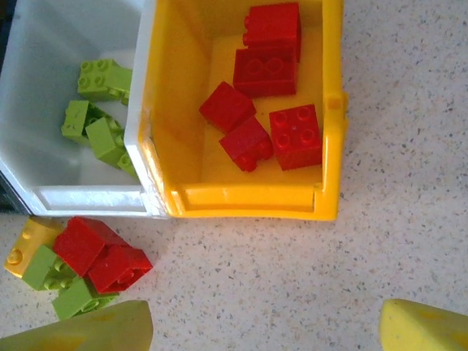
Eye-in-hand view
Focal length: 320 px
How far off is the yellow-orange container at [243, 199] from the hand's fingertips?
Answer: 12.7 centimeters
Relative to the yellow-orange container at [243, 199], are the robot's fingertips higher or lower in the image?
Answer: lower
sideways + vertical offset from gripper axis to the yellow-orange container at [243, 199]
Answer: left: 1.3 centimeters, down: 2.3 centimeters
